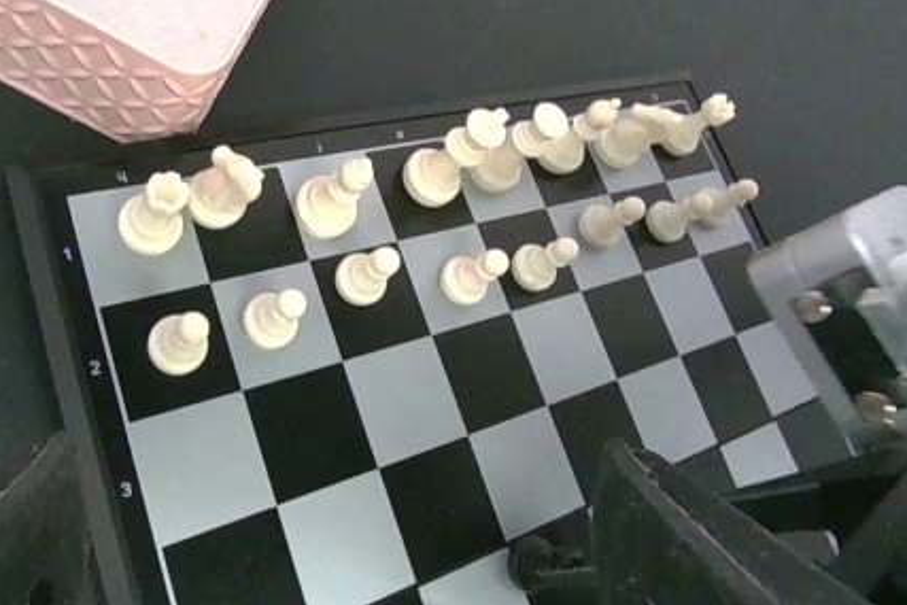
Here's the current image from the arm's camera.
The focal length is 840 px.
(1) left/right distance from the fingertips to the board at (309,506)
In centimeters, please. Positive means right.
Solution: -1.0
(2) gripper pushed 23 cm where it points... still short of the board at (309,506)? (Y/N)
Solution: N
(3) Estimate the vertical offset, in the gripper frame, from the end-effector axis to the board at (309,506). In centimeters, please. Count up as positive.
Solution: -9.7
